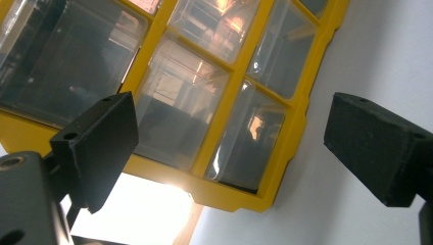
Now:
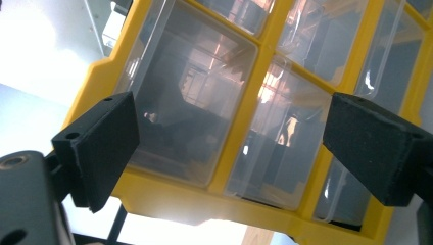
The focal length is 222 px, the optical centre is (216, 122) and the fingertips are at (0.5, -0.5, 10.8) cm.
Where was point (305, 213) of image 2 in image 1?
[196, 172]
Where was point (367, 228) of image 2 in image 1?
[260, 190]
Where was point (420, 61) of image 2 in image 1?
[313, 53]
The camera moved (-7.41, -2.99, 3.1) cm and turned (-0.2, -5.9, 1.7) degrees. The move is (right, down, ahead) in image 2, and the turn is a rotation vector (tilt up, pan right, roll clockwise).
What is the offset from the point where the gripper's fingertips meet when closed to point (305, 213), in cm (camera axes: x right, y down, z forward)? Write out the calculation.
Same point in image 1: (196, 172)
Lens distortion: small
Without the rotation = (196, 172) rotated by (0.2, 5.9, -1.7) degrees = (220, 171)
Disparity in x = 220 - 305 = -85 px
Pixels from centre = 220 - 216 = 4 px
Depth = (focal length · move right - pixels from centre · move ahead) / disparity = (222 · (-7.41) - 4 · 3.1) / (-85) = (-1645.02 - 12.4) / (-85) = -1657.42 / (-85) = 19.5 cm
Right of the camera = (x - centre x) · depth / focal length = (305 - 216) · 19.5 / 222 = 7.8 cm
Down from the camera = (y - centre y) · depth / focal length = (213 - 122) · 19.5 / 222 = 8.0 cm
From the fingertips = (right, down, depth) - fingertips = (7.8, 8.0, 19.5) - (0.5, -0.5, 10.8) = (7.3, 8.5, 8.7) cm
Would closing now pinch that exact spot? no
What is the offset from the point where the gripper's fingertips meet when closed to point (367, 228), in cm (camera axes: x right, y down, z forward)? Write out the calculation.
Same point in image 1: (260, 190)
Lens distortion: small
Without the rotation = (260, 190) rotated by (0.2, 5.9, -1.7) degrees = (286, 189)
Disparity in x = 286 - 367 = -81 px
Pixels from centre = 286 - 216 = 70 px
Depth = (focal length · move right - pixels from centre · move ahead) / disparity = (222 · (-7.41) - 70 · 3.1) / (-81) = (-1645.02 - 217) / (-81) = -1862.02 / (-81) = 23.0 cm
Right of the camera ≈ 15.8 cm
Down from the camera ≈ 11.1 cm
From the fingertips = (right, down, depth) - fingertips = (15.8, 11.1, 23.0) - (0.5, -0.5, 10.8) = (15.3, 11.6, 12.2) cm
Would closing now pinch that exact spot? no
